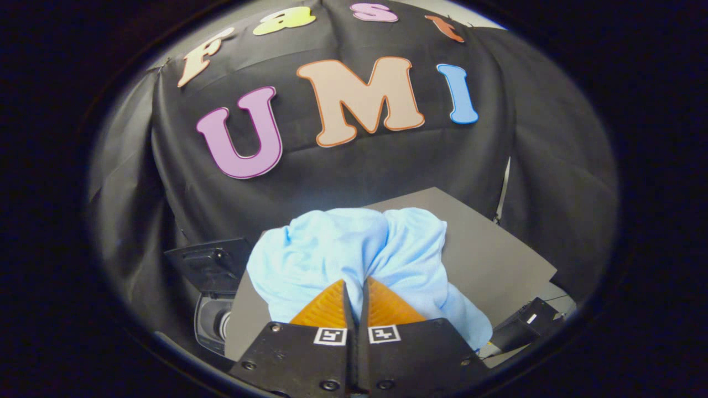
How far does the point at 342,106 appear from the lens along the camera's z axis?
429mm

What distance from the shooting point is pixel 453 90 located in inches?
17.55

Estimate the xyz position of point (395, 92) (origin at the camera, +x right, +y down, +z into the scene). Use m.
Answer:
(0.110, -0.387, 0.425)

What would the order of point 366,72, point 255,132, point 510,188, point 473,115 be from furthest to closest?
point 510,188, point 473,115, point 255,132, point 366,72

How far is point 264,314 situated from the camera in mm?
201

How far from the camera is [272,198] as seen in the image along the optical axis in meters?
0.56

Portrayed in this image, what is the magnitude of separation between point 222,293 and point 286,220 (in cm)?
38.3

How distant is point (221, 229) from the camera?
56.9cm

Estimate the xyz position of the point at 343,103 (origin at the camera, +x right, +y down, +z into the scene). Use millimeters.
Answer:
(-43, -325, 424)

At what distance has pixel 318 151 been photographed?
498 millimetres

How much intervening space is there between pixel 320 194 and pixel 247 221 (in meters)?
0.31

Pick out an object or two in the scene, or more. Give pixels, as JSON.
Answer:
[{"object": "small washing machine", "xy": [213, 292]}, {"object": "flat grey board", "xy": [498, 249]}]

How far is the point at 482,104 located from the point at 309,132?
68.4cm

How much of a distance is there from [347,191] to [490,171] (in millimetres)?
651

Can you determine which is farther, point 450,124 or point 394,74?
point 450,124

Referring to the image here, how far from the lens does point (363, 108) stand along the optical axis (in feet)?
1.45

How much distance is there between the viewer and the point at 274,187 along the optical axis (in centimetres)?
54.0

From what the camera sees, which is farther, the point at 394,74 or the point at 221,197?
the point at 221,197
